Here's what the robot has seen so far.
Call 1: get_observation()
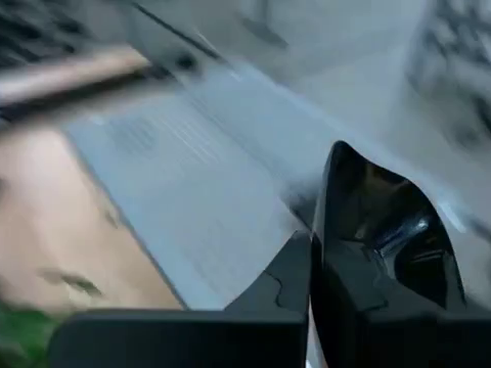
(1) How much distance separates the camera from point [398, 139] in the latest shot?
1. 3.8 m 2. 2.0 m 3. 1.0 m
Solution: 2. 2.0 m
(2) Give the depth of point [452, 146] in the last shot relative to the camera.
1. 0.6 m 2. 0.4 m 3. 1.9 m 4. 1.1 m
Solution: 3. 1.9 m
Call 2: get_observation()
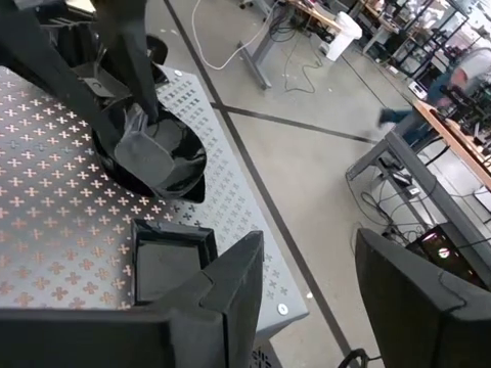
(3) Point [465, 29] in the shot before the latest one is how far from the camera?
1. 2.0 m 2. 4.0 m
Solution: 1. 2.0 m
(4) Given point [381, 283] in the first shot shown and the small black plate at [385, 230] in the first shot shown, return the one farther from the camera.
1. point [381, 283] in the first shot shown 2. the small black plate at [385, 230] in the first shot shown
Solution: 2. the small black plate at [385, 230] in the first shot shown
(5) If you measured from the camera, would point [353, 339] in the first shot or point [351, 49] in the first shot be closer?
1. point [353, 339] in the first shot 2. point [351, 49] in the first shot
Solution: 1. point [353, 339] in the first shot
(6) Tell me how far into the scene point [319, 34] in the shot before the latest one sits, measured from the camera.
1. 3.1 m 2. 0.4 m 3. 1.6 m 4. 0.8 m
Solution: 1. 3.1 m
